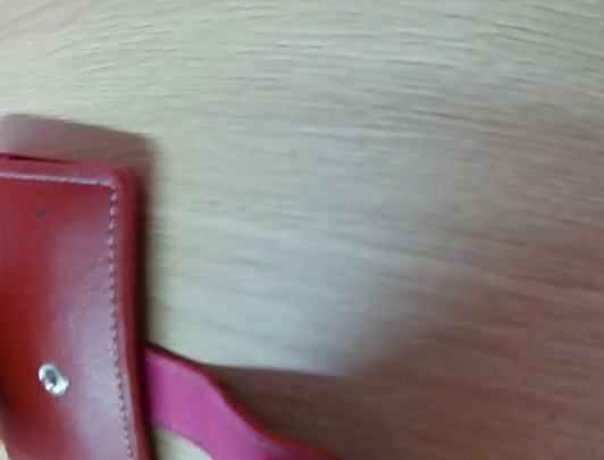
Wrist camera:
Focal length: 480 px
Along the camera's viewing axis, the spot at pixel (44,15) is 0.108 m out.
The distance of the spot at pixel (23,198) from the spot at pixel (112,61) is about 0.038 m.
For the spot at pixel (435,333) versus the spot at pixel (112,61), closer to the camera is the spot at pixel (435,333).
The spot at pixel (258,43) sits 0.081 m from the camera.
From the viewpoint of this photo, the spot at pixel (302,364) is 0.088 m away.
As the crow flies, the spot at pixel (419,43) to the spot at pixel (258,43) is 0.029 m.
